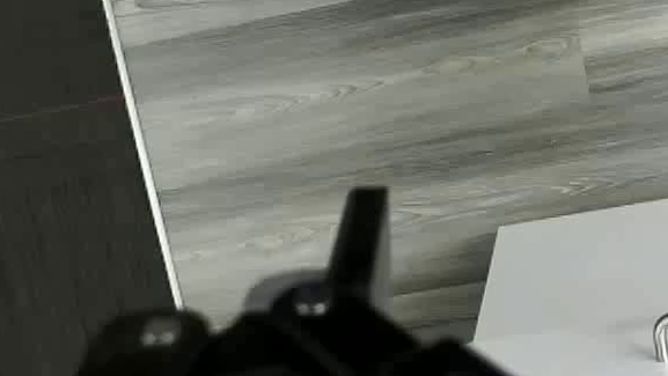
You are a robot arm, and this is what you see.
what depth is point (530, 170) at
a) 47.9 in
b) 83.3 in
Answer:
a
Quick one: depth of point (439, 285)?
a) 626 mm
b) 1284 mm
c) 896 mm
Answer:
b
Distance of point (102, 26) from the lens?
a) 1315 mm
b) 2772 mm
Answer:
a
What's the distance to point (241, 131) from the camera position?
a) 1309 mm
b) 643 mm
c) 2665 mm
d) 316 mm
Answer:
a
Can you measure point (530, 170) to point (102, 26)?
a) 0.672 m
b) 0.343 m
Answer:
a
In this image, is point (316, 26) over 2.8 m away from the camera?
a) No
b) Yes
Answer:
a
